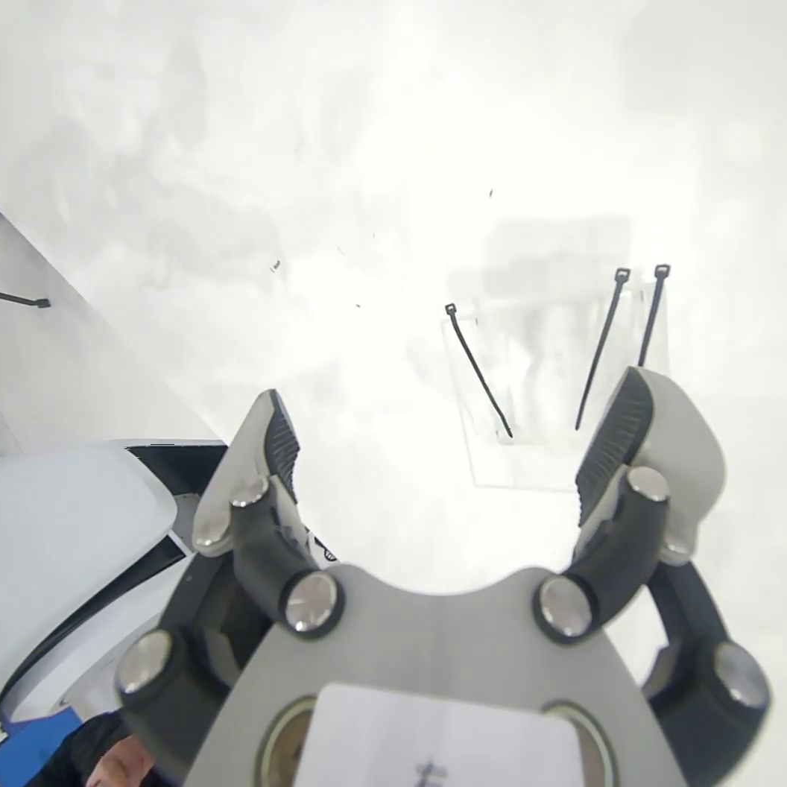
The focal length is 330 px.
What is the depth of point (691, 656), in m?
0.06
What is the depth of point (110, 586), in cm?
31.3
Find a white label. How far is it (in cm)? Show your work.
Location: (368, 736)
Endpoints: (308, 735), (576, 735)
Size in the image = 576 - 308 = 268 px
True size: about 3.8 cm
Depth = focal length * true size / size in the image = 330 * 3.8 / 268 = 4.7 cm
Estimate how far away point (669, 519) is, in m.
0.07
